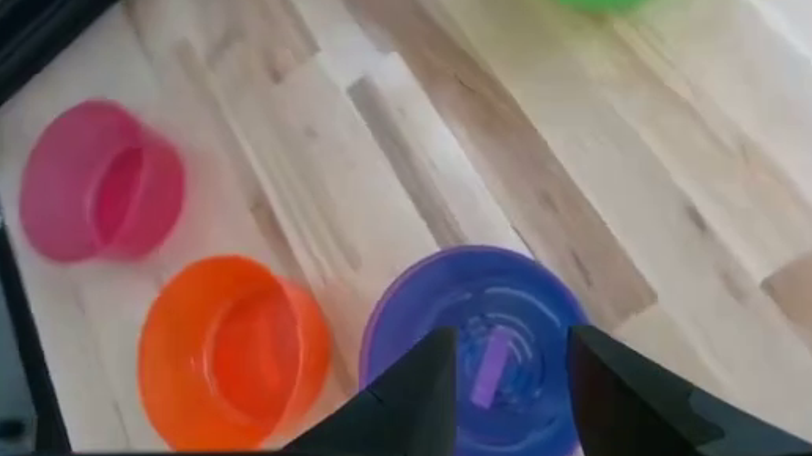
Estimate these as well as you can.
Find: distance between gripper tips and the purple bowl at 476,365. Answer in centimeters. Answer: roughly 18.3 cm
